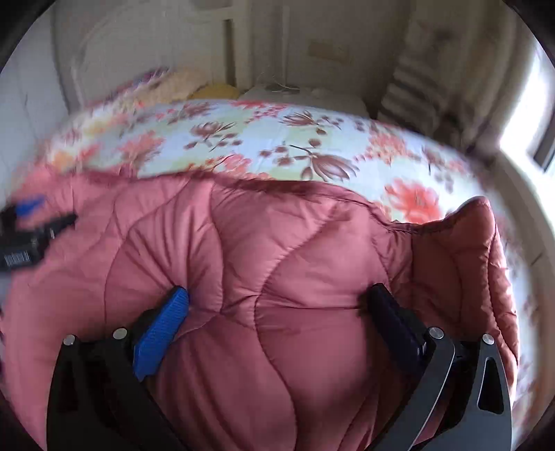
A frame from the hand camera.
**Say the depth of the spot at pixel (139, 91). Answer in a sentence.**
Its depth is about 24.8 inches.

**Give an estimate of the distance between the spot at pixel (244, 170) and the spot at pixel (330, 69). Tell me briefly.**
~34.6 inches

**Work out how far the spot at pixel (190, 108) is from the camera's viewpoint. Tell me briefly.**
Around 13.9 inches.

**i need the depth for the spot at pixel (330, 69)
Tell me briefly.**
29.6 inches from the camera.

